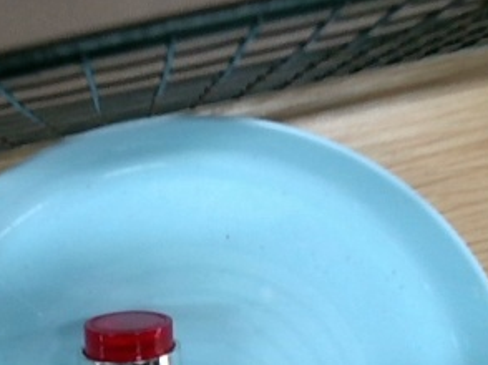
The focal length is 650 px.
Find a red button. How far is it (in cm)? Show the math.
Location: (120, 335)
Edges: (85, 340), (171, 332)
Size in the image = √((171 - 85)² + (340 - 332)²) = 86 px
Real size ≈ 2.2 cm
Depth = focal length · real size / size in the image = 650 · 2.2 / 86 = 16.6 cm
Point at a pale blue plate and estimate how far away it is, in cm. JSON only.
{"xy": [344, 335], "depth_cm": 19.2}
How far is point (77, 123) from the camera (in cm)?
16.7
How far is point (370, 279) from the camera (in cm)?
19.1
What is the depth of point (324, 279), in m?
0.19
